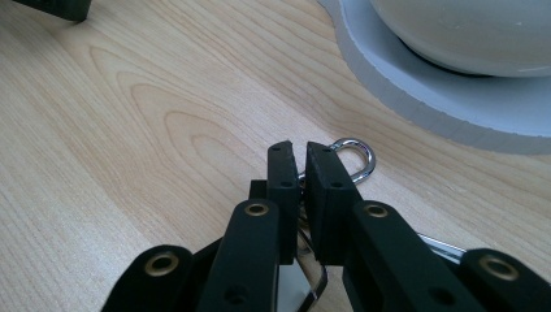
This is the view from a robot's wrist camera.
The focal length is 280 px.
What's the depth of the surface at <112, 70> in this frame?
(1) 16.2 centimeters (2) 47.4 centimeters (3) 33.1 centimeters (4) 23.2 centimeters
(1)
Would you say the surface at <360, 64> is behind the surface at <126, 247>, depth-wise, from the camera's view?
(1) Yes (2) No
(1)
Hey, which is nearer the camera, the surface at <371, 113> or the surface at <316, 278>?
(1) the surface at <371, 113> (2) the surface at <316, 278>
(2)
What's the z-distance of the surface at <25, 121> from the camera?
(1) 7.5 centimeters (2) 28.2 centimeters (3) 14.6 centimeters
(3)
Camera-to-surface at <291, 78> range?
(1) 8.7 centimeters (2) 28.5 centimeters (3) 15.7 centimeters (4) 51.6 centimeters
(3)
